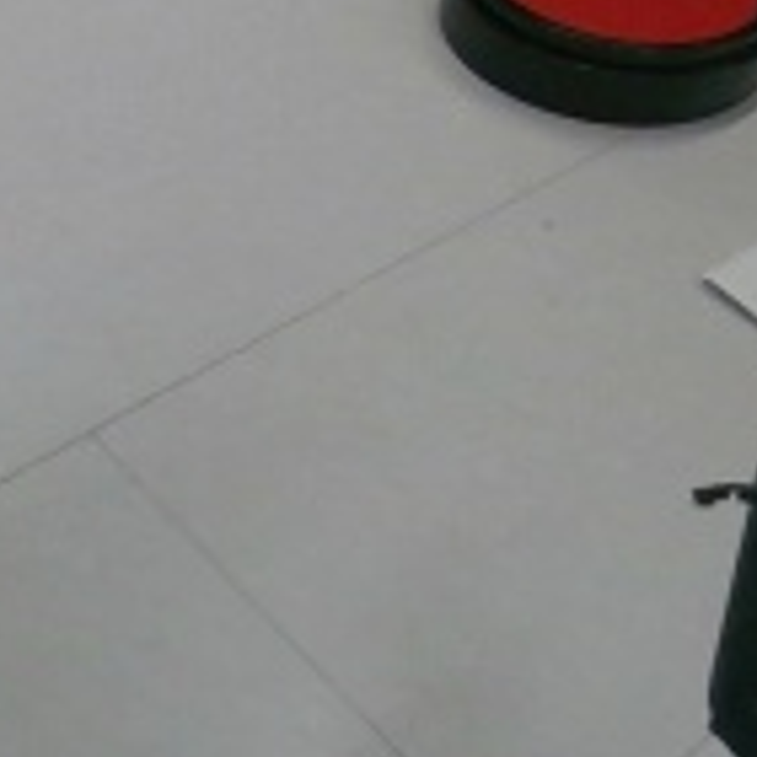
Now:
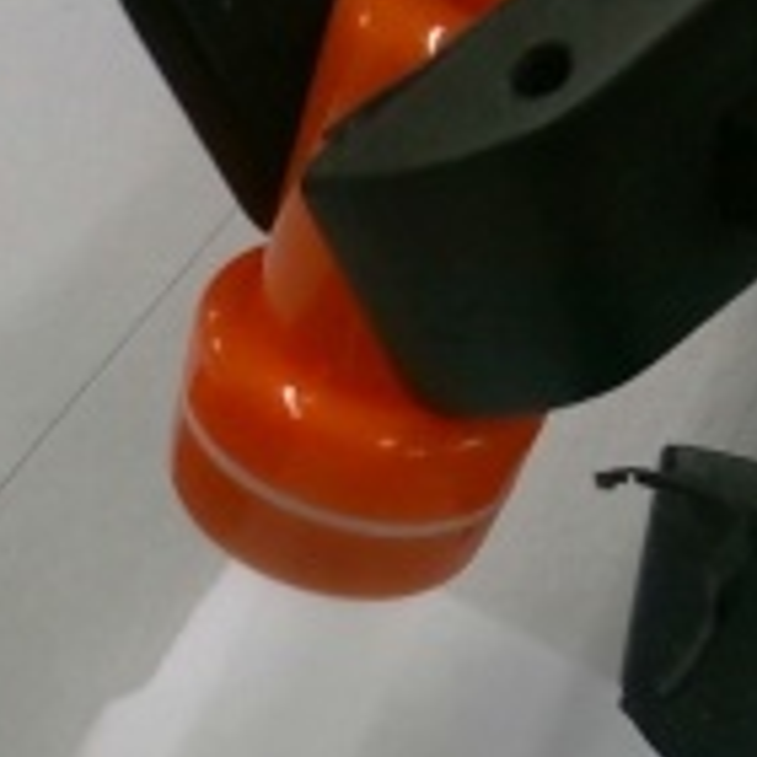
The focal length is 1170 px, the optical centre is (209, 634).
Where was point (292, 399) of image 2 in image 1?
moved
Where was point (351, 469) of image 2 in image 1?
moved
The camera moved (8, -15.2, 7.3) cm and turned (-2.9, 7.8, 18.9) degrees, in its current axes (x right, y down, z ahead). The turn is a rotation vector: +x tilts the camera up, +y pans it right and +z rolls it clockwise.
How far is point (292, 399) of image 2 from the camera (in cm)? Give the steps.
Match in image 1: it moved, so can't triangulate
Depth: about 7.5 cm
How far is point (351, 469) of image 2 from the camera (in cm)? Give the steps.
Match in image 1: it moved, so can't triangulate
Depth: about 7.6 cm
